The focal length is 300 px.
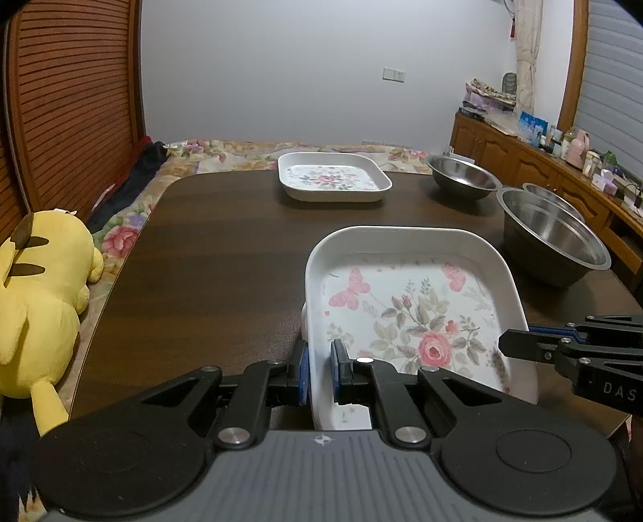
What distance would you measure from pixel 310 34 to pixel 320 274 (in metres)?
1.978

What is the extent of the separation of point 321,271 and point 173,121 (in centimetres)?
206.4

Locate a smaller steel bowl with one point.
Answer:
[462,177]

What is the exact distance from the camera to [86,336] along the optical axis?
0.421 m

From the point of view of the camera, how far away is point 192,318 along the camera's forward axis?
7.72 inches

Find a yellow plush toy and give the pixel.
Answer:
(39, 289)

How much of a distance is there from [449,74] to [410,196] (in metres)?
2.045

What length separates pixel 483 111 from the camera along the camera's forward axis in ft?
5.331

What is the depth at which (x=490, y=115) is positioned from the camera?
5.152ft

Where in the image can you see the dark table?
(208,265)

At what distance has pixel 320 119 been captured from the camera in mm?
1829

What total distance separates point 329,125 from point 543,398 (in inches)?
80.70

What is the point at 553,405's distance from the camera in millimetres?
159

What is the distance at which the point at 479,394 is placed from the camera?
2.86 inches

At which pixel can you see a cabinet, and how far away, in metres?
(542, 164), 1.181 metres

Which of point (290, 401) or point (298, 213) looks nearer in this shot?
point (290, 401)

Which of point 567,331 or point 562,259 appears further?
point 562,259

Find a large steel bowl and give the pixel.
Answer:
(555,241)

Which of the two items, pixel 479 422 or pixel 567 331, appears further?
pixel 567 331

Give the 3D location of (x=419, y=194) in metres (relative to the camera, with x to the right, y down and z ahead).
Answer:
(0.131, -0.118, 0.395)

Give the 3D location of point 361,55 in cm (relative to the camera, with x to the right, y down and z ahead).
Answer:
(23.7, -146.6, 155.8)

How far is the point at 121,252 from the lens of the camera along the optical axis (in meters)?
0.562
